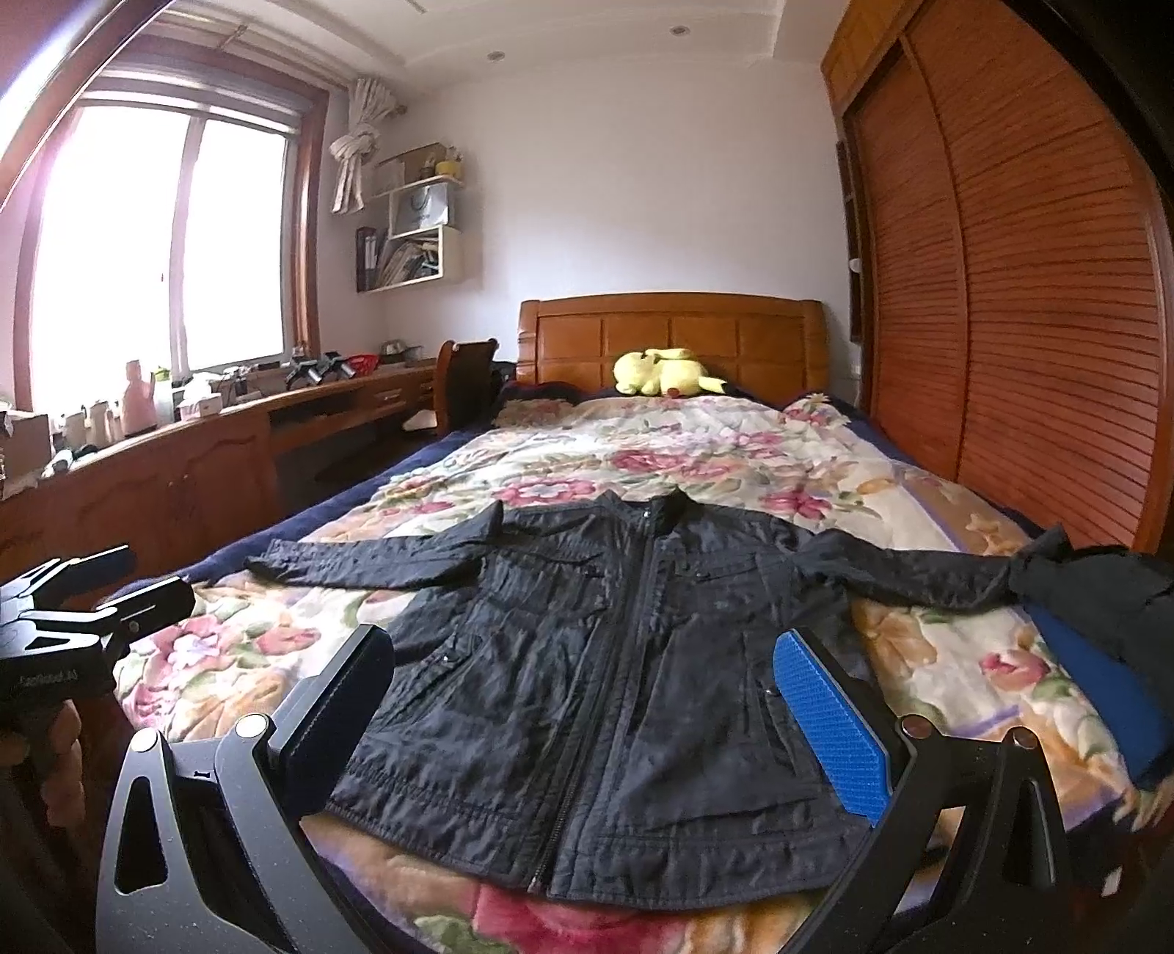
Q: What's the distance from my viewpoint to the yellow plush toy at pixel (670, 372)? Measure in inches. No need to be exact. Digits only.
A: 68
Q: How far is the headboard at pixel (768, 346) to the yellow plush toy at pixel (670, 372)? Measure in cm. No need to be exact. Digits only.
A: 51
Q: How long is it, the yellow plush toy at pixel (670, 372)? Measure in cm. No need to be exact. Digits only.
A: 37
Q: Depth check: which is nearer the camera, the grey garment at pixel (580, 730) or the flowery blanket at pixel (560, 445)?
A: grey garment
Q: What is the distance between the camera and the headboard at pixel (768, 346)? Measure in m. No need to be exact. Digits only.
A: 1.82
